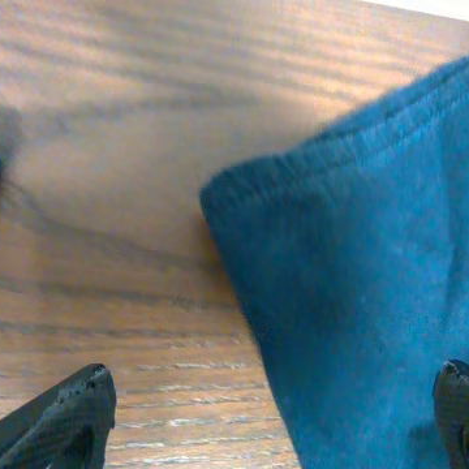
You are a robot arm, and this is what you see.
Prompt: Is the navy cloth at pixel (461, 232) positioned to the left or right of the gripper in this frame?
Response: right

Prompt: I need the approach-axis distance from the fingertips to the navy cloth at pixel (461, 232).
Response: 0.104m

